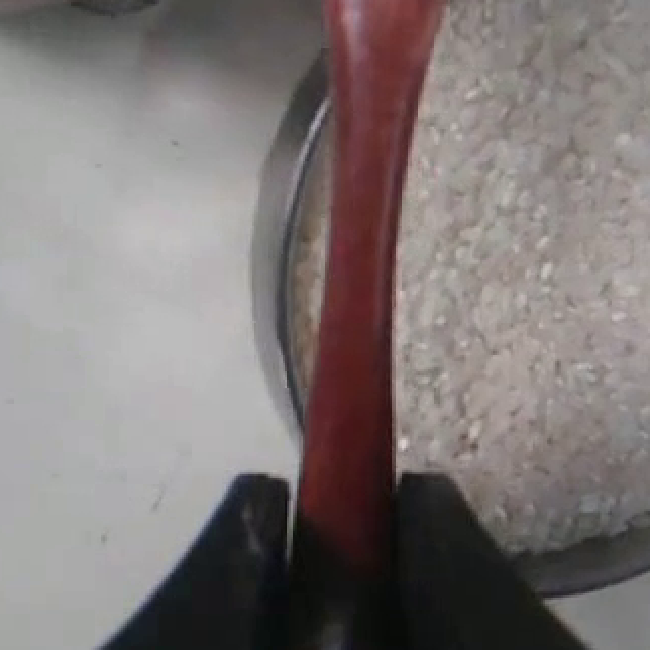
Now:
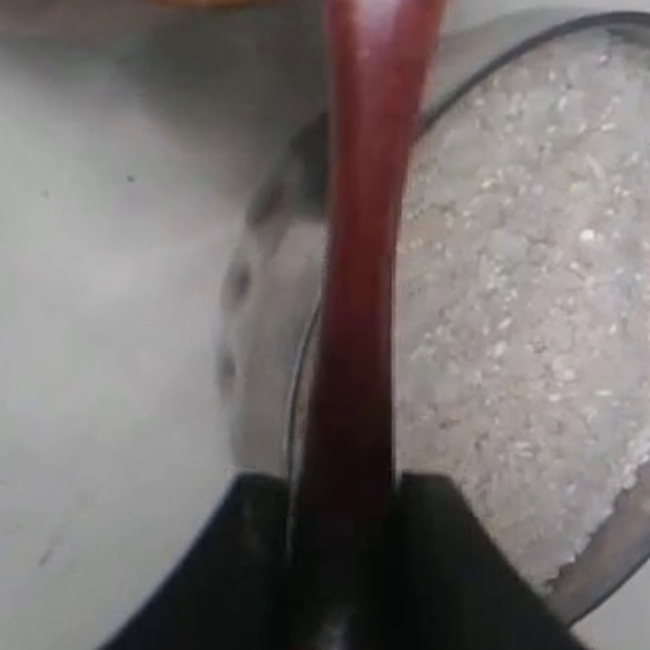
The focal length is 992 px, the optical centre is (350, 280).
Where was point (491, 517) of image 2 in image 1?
[551, 444]
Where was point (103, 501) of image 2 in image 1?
[198, 451]
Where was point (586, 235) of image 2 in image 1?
[622, 139]
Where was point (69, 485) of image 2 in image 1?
[162, 436]
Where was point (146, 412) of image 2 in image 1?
[226, 365]
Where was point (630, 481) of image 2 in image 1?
out of view
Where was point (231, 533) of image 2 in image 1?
on the gripper
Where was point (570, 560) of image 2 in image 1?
out of view
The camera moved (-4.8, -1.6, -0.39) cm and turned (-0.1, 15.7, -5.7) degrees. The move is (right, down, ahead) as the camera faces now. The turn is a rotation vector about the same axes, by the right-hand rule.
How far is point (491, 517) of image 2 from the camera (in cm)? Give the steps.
In image 1: (551, 444)
Lens distortion: small
Corrected for the turn = (551, 444) rotated by (0.1, -15.7, 5.7) degrees = (260, 445)
Parallax in x = 260 − 491 = -231 px
Pixels from centre = 260 − 350 = -90 px
Depth = (focal length × move right − pixels from centre × move ahead) / parallax = (992 × (-4.8) − (-90) × (-0.39)) / (-231) = (-4761.6 − 35.1) / (-231) = -4796.7 / (-231) = 20.8 cm
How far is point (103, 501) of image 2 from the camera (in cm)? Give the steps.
In image 1: (198, 451)
Lens distortion: small
Corrected for the turn = (198, 451) rotated by (0.1, -15.7, 5.7) degrees = (-118, 432)
Parallax in x = -118 − 103 = -221 px
Pixels from centre = -118 − 350 = -468 px
Depth = (focal length × move right − pixels from centre × move ahead) / parallax = (992 × (-4.8) − (-468) × (-0.39)) / (-221) = (-4761.6 − 182.52) / (-221) = -4944.12 / (-221) = 22.4 cm
